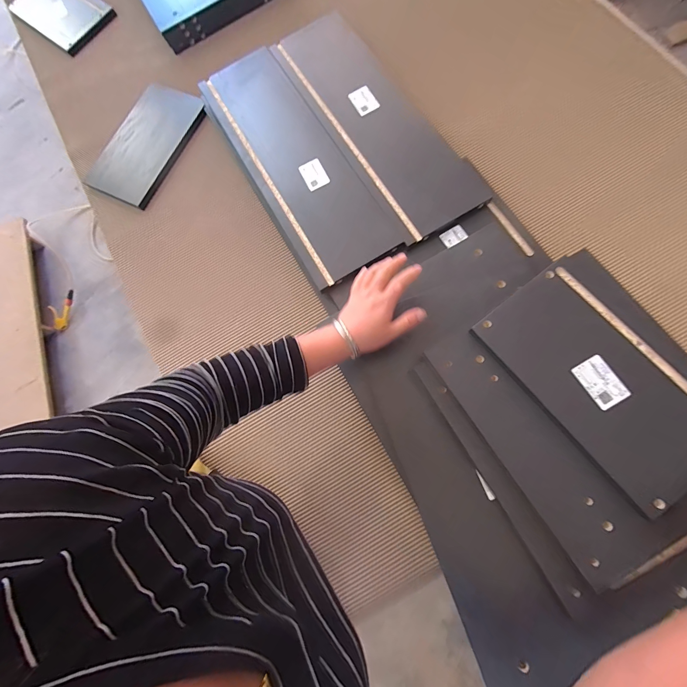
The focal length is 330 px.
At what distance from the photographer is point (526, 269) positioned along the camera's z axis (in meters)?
0.528

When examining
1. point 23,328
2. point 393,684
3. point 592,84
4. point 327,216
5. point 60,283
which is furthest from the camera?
point 60,283

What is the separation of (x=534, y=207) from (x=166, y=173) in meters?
0.890

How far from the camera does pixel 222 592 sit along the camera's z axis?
0.198 meters

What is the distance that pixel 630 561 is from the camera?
1.274ft

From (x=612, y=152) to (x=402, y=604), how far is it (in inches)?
60.88

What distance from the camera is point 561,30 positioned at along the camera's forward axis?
69.1cm

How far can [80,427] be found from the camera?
19.0 cm

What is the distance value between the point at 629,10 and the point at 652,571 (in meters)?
2.300

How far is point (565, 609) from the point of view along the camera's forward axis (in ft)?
1.348

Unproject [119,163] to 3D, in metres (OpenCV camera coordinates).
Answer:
(-0.504, -0.406, 0.743)

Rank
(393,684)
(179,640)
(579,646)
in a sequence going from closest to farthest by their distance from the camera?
(179,640)
(579,646)
(393,684)

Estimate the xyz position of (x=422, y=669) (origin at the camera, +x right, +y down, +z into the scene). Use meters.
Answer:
(0.272, 1.126, 1.141)

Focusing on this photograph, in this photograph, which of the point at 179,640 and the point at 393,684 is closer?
the point at 179,640

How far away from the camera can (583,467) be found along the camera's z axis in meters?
0.415

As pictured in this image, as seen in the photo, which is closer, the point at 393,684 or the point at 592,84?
the point at 592,84

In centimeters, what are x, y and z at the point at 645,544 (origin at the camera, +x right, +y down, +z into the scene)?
(35.6, 23.7, 39.0)

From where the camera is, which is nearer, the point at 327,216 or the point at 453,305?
the point at 453,305

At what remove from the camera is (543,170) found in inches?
31.22

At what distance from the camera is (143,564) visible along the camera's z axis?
169 mm

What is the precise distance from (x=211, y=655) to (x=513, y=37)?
3.505ft

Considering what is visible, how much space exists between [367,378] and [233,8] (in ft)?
3.039

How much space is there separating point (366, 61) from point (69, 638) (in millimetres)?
929
